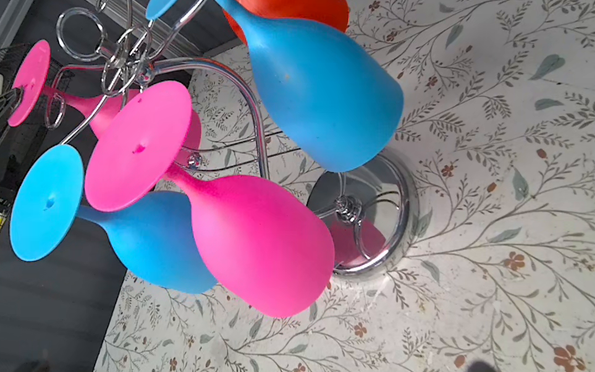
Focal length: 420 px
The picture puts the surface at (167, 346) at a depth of 0.662 m.
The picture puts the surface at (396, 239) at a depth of 0.448 m.
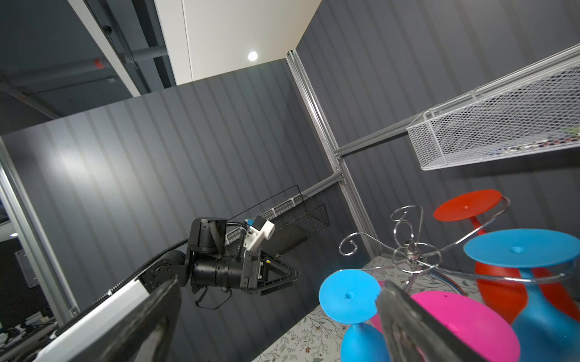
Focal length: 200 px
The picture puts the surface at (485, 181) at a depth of 0.498 m.
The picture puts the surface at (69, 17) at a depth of 1.837 m.
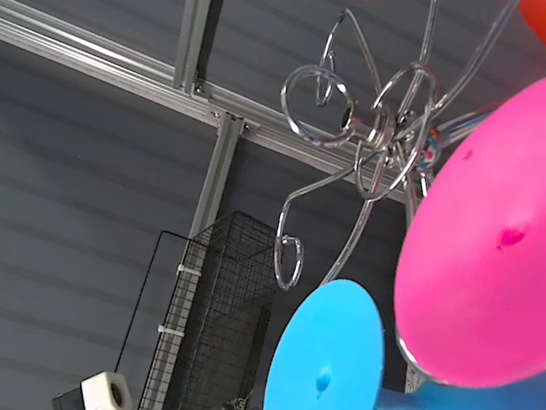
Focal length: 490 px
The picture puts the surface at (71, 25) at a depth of 0.831 m.
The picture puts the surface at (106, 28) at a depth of 0.817 m.
